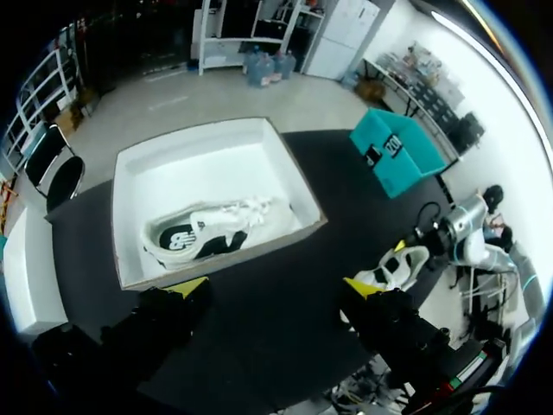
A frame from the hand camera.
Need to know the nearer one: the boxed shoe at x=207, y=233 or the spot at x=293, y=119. That would be the boxed shoe at x=207, y=233.
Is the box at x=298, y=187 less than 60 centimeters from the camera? yes
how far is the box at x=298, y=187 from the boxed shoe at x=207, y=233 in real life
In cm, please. approx 20.3 centimeters
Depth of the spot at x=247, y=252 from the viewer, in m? Looks like 0.287 meters.
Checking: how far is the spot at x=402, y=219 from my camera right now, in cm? 52.5 centimeters.
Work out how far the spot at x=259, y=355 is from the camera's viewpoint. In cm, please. It's roughly 28.2 centimeters from the lens.
